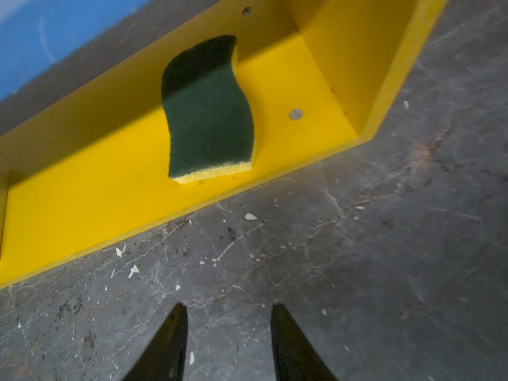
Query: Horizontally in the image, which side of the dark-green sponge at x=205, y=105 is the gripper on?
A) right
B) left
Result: A
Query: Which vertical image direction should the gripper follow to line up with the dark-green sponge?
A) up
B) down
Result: A
